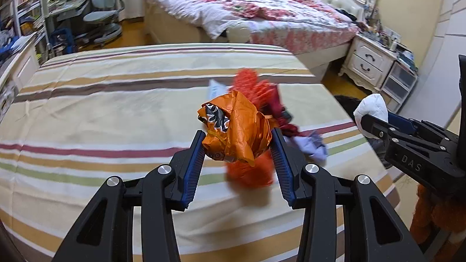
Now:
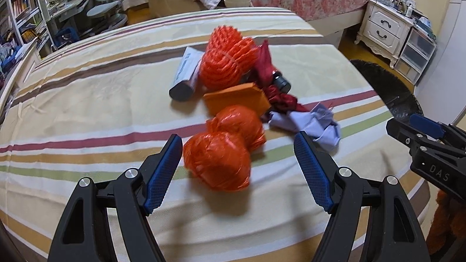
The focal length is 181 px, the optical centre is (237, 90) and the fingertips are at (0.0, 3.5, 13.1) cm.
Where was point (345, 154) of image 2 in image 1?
[331, 166]
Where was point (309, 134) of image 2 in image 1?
[306, 152]
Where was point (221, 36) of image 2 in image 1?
[246, 77]
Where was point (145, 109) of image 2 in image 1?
[179, 128]
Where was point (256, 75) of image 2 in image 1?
[269, 109]
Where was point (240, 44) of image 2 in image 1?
[260, 85]
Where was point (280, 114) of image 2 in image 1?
[287, 137]
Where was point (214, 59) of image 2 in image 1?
[244, 96]
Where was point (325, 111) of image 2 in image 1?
[317, 136]
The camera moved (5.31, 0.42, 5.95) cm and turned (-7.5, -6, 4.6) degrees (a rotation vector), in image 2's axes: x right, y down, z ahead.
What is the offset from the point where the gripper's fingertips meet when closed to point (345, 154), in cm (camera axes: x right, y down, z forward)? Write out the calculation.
Match in image 1: (331, 166)
Lens distortion: too large to triangulate
Estimated depth ~ 14.4 cm
Right of the camera ~ 10.4 cm
Down from the camera ~ 6.2 cm
From the fingertips = (right, down, depth) - fingertips = (10.4, 6.2, 14.4) - (0.0, 3.5, 13.1) = (10.4, 2.7, 1.3) cm
Would the fingertips close on that exact spot? no
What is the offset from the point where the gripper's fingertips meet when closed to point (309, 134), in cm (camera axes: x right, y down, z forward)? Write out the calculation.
Match in image 1: (306, 152)
Lens distortion: too large to triangulate
Estimated depth ~ 14.3 cm
Right of the camera ~ 6.1 cm
Down from the camera ~ 3.8 cm
From the fingertips = (right, down, depth) - fingertips = (6.1, 3.8, 14.3) - (0.0, 3.5, 13.1) = (6.1, 0.3, 1.2) cm
Would the fingertips close on that exact spot? no
